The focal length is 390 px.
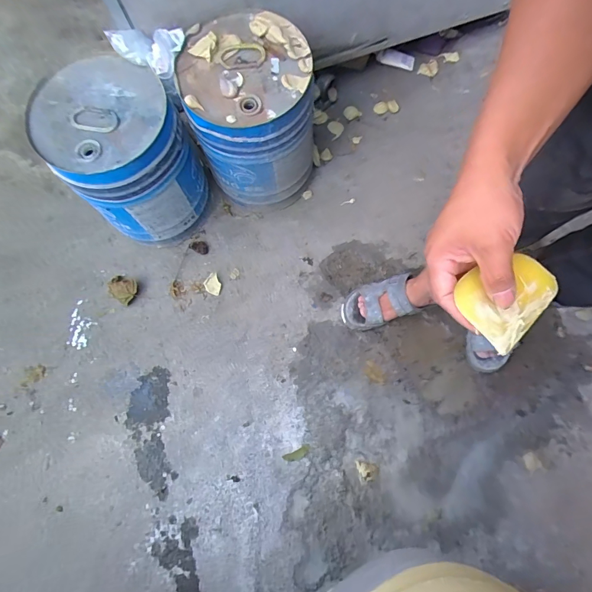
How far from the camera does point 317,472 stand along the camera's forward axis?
0.892m

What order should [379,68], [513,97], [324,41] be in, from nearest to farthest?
[513,97] → [324,41] → [379,68]

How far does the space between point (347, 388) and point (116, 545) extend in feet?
2.039

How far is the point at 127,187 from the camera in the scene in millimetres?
742

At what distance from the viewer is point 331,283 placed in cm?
100.4

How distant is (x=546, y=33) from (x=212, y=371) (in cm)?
85.3

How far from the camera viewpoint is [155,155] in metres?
0.734

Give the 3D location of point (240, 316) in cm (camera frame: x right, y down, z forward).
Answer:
(-14.1, 5.3, 98.8)

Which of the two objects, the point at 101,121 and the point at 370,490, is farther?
the point at 370,490

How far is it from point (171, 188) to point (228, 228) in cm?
24.3

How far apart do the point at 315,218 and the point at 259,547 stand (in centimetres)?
79.7

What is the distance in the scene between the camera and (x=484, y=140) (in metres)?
0.308

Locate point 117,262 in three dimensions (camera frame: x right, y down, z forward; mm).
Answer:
(-474, -89, 1032)

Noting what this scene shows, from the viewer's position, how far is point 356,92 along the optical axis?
45.01 inches

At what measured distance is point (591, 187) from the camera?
45.6cm

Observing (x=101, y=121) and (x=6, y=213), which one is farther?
(x=6, y=213)

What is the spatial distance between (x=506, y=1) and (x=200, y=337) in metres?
1.174

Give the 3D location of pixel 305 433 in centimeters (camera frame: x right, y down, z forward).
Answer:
(2.2, 32.5, 91.2)

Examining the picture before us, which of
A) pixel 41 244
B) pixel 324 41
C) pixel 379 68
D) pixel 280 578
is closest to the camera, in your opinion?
pixel 280 578

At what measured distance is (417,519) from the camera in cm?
86.9

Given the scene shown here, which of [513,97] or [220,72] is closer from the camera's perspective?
[513,97]

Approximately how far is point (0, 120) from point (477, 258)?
4.571 feet

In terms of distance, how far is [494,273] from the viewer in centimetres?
30.6
